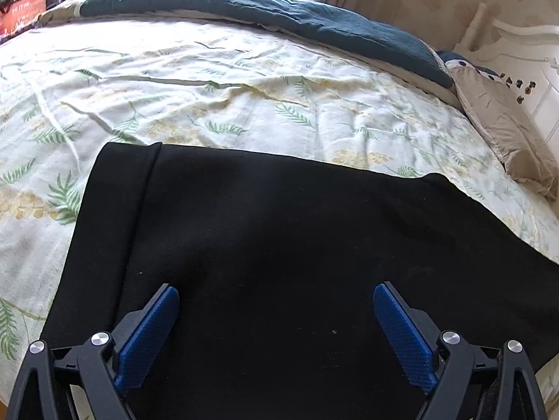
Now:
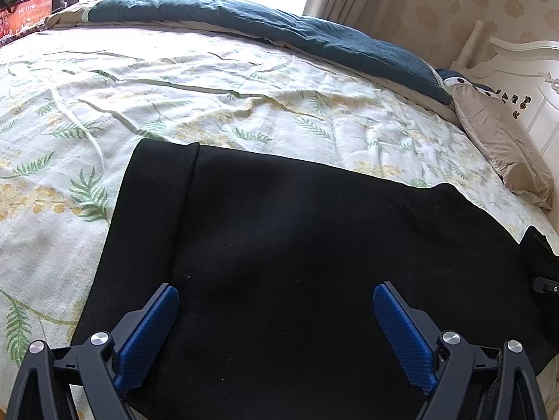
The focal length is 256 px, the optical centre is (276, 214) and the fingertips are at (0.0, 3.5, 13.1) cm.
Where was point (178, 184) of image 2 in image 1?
[134, 185]
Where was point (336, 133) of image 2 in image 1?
[319, 120]
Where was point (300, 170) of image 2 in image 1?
[261, 166]
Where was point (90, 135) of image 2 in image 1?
[68, 139]
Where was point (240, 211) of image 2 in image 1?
[198, 212]
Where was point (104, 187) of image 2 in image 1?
[78, 190]
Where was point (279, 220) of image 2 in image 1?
[237, 220]
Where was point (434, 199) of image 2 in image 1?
[422, 190]
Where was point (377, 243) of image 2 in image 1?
[347, 242]
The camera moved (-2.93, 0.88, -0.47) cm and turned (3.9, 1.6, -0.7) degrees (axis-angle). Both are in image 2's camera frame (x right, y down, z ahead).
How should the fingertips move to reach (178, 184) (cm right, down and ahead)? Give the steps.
In image 1: (134, 185)
Lens distortion: too large to triangulate
Estimated depth: about 14.3 cm
Right of the camera: about -5.8 cm
Down from the camera: about -1.8 cm
From the fingertips = (right, down, depth) - fingertips = (-5.8, -1.8, 14.3) - (0.0, 3.5, 13.1) = (-5.8, -5.3, 1.2) cm
Between the fingers? no
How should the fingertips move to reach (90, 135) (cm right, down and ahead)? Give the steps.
In image 1: (68, 139)
Lens distortion: too large to triangulate
Estimated depth: about 16.3 cm
Right of the camera: about -15.4 cm
Down from the camera: about -6.5 cm
From the fingertips = (right, down, depth) - fingertips = (-15.4, -6.5, 16.3) - (0.0, 3.5, 13.1) = (-15.4, -10.0, 3.2) cm
Between the fingers? no
